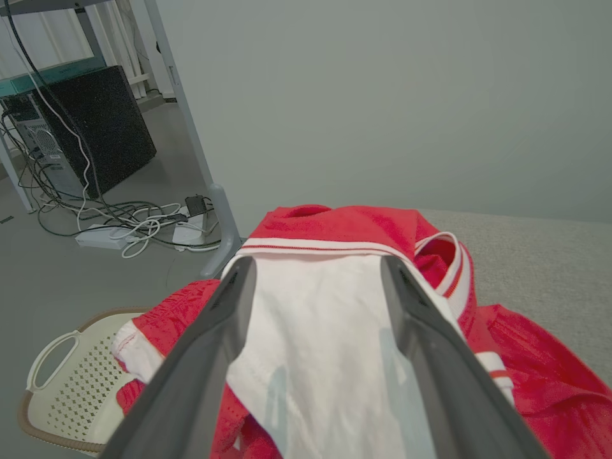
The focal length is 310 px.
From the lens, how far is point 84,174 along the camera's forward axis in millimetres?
1213

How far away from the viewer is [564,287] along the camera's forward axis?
0.23 metres

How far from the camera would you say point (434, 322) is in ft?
0.24

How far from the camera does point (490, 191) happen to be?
56.1 centimetres

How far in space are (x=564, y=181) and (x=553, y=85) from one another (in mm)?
168

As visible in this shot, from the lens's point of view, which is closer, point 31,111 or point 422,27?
point 422,27

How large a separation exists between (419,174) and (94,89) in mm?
1271

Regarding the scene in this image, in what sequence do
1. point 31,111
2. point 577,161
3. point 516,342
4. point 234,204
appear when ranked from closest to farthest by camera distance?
1. point 516,342
2. point 577,161
3. point 234,204
4. point 31,111

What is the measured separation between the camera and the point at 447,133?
0.53 meters

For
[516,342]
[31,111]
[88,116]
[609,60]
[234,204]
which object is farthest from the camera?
[88,116]

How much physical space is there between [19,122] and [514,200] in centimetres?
151.9

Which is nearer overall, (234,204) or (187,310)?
(187,310)

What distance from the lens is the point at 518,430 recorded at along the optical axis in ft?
0.16

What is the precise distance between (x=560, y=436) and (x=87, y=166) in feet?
4.87

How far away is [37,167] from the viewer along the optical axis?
1216mm

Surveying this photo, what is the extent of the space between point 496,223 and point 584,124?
0.31m

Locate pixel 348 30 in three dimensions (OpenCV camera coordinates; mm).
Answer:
(68, -318, 502)

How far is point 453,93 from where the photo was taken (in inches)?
19.53

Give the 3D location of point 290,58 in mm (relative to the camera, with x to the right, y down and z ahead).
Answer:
(-26, -299, 555)

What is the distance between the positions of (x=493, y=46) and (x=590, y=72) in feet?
0.47

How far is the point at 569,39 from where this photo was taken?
1.335ft

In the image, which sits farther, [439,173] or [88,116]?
[88,116]

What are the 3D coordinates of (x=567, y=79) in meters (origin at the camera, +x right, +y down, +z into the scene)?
(0.387, -0.224, 0.431)
